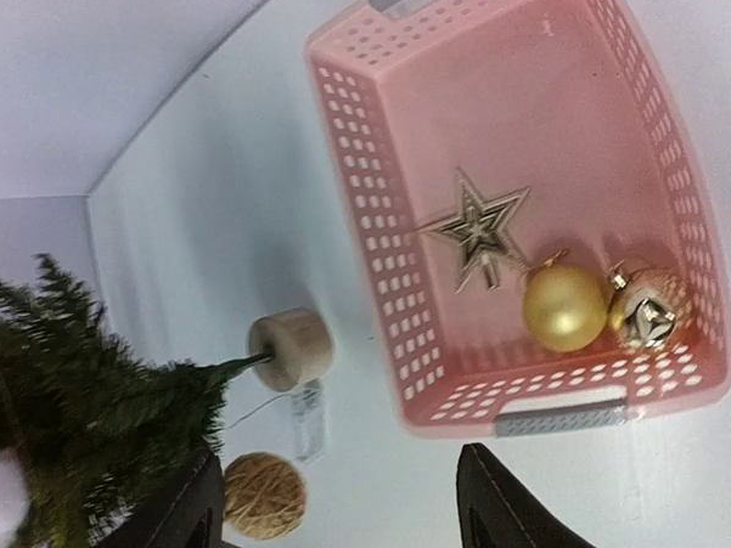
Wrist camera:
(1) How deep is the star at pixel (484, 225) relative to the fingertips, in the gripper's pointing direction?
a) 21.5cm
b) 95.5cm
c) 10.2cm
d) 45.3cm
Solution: a) 21.5cm
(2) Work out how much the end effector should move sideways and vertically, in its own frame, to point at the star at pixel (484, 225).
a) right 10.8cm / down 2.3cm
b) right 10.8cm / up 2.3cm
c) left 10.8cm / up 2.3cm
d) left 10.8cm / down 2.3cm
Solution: a) right 10.8cm / down 2.3cm
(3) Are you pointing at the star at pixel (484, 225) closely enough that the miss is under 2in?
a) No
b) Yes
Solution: a) No
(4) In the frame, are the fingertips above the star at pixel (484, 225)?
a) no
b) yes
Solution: a) no
